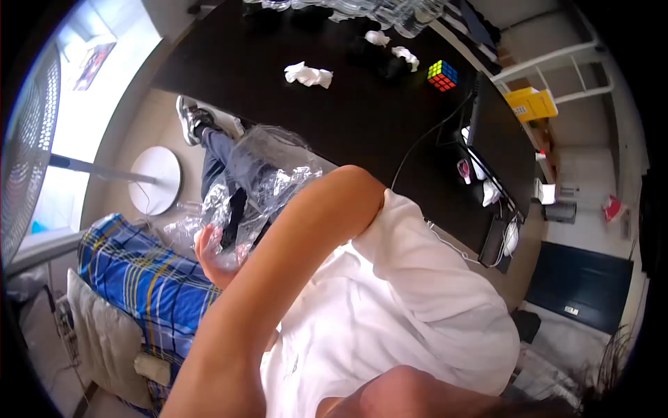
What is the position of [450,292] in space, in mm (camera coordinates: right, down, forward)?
(120, 68, 176)

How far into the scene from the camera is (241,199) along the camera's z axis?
1.460 feet

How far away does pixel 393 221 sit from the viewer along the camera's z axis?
0.705 ft

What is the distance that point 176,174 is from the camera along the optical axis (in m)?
0.81

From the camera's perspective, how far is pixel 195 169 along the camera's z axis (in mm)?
861

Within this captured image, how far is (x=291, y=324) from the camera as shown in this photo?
410 mm

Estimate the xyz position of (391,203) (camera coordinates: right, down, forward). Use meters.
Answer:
(0.070, -0.021, 0.225)

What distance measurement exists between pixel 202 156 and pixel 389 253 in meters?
0.96

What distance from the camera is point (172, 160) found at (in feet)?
2.59

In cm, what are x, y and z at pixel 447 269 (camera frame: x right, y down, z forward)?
(11.7, 4.6, 18.3)

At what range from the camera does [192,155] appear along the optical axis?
0.84m

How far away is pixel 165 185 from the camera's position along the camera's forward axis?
79.7 cm

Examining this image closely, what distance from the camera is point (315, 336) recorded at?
35.8 cm
